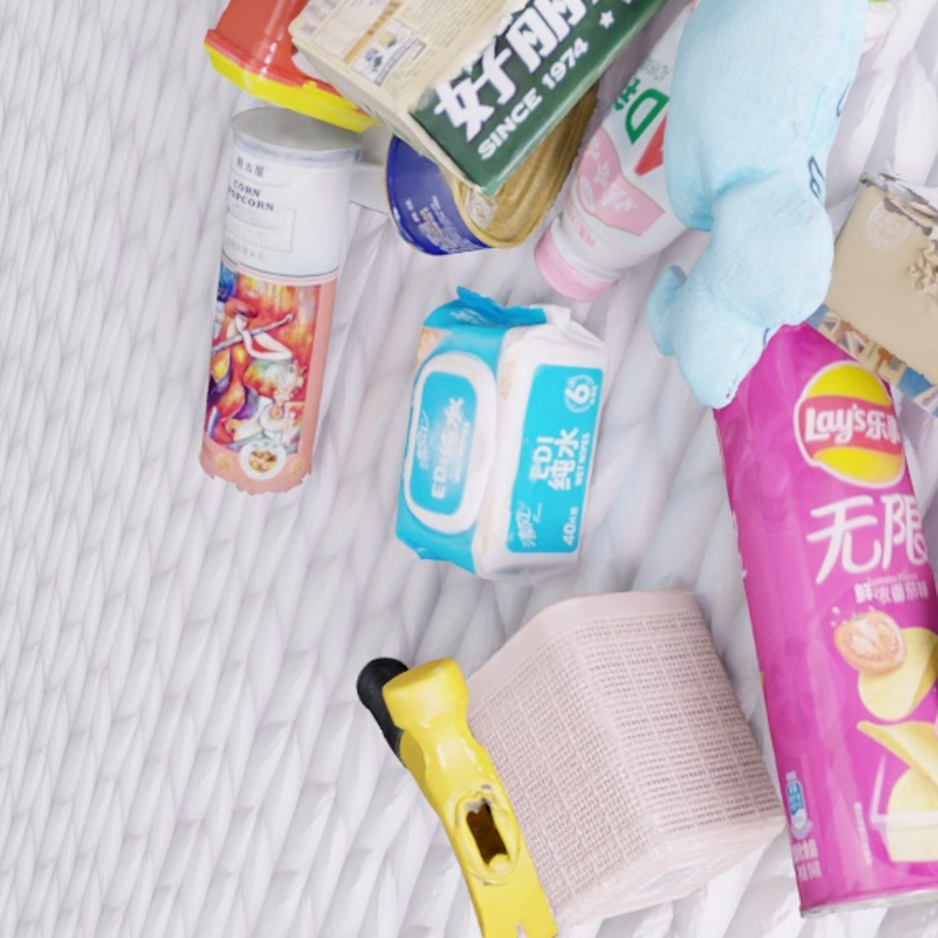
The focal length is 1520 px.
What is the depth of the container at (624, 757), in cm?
64.0
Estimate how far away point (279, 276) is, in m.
0.838
